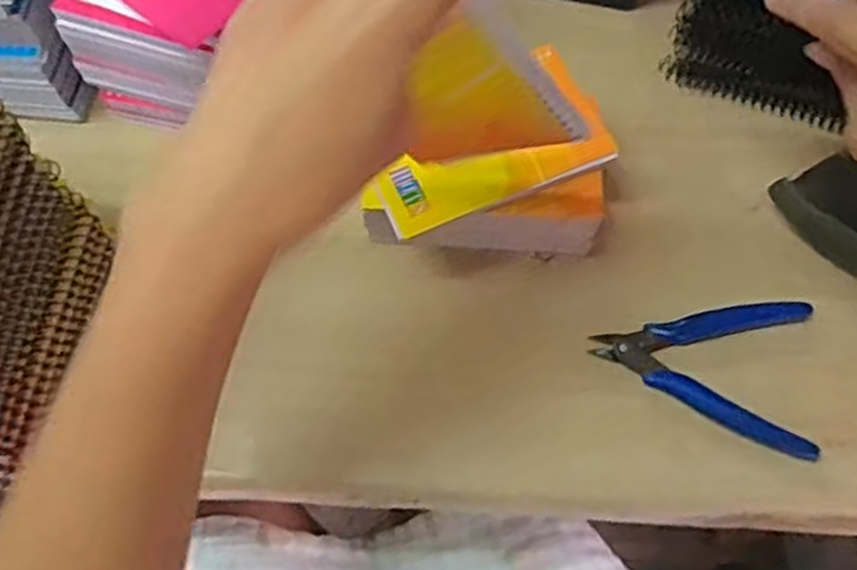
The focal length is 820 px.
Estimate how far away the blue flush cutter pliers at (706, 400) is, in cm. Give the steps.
Opposite edges: (592, 336), (818, 459)
True span parallel to the image plane ≈ 13.9 cm
Apparent span = √((818 - 592)² + (459 - 336)²) = 257 px
Distance from the camera = focal length × true span / apparent span = 820 × 13.9 / 257 = 44.4 cm
